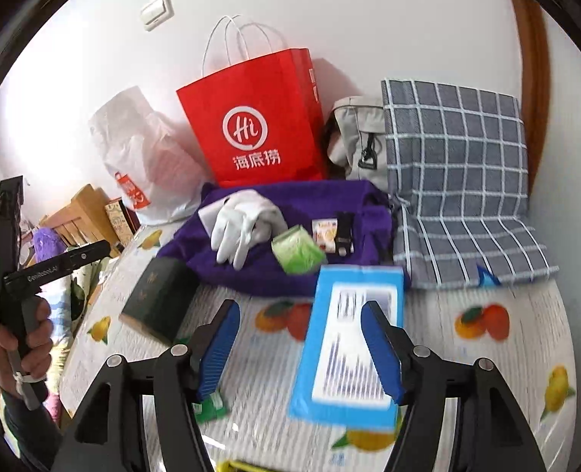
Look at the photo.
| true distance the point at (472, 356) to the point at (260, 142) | 0.443 m |
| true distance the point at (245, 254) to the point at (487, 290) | 0.345 m |
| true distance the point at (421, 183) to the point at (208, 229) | 0.359 m |
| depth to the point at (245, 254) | 0.344 m |
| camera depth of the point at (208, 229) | 0.407 m |
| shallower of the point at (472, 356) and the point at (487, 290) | the point at (472, 356) |
